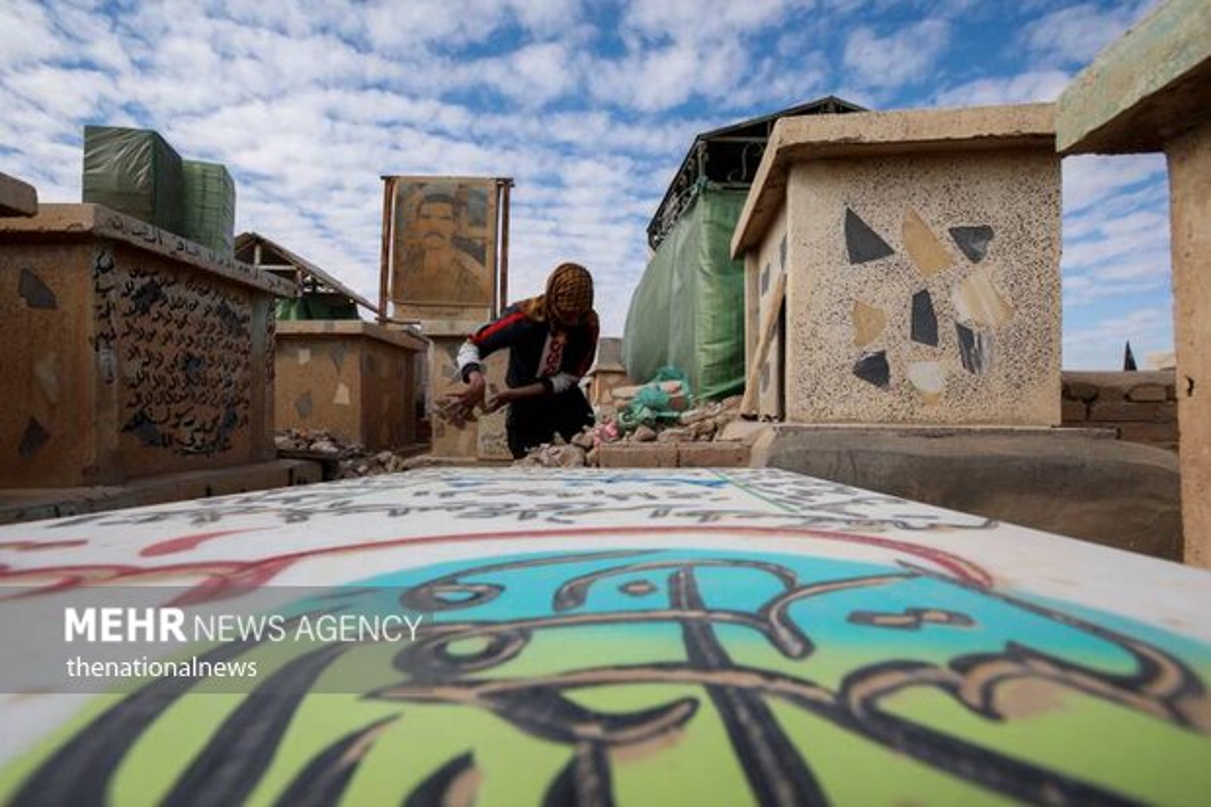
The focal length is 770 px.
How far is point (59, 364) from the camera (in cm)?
247.4
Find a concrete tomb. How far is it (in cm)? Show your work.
Location: (909, 266)
Edge pixels: (827, 419), (991, 110)
Size in the image = sqrt((991 - 827)^2 + (419 - 110)^2) = 350 px
True size: about 115.7 cm
Depth = focal length * true size / size in the image = 770 * 115.7 / 350 = 254.5 cm
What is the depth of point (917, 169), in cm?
256.6
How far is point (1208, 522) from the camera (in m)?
1.61
